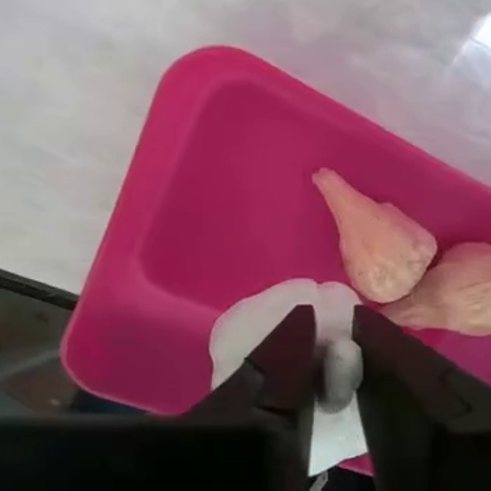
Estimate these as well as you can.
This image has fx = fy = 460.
To be in line with the pink tray at (194, 240), the fingertips should slide 2.2 inches to the left.
The pink tray at (194, 240) lies ahead of the gripper tips, along the gripper axis, by 3.9 inches.
